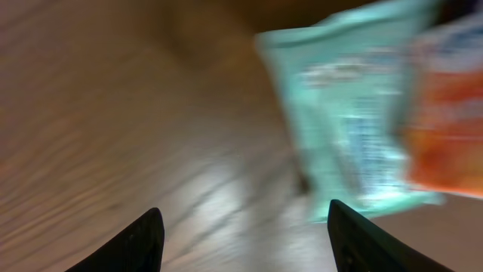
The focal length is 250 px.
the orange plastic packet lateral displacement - 107 millimetres to the right
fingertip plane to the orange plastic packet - 44 millimetres
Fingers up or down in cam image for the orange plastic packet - up
